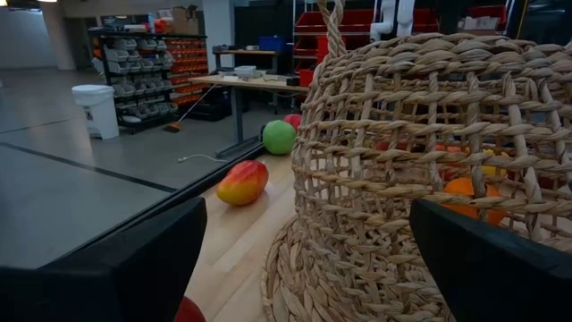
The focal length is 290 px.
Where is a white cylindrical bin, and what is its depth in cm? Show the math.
Pixel: (92, 95)
Opposite edges: (92, 85), (99, 137)
Size in pixels = √((99 − 92)² + (137 − 85)²) = 52 px
Real size ≈ 52.4 cm
Depth = focal length × real size / size in pixels = 290 × 52.4 / 52 = 292.2 cm
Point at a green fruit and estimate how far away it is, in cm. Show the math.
Pixel: (279, 133)
Opposite edges: (278, 121), (278, 154)
Size in pixels = 154 − 121 = 33 px
Real size ≈ 7.3 cm
Depth = focal length × real size / size in pixels = 290 × 7.3 / 33 = 64.2 cm
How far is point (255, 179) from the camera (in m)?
0.460
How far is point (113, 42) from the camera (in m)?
3.122
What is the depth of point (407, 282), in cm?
17.1
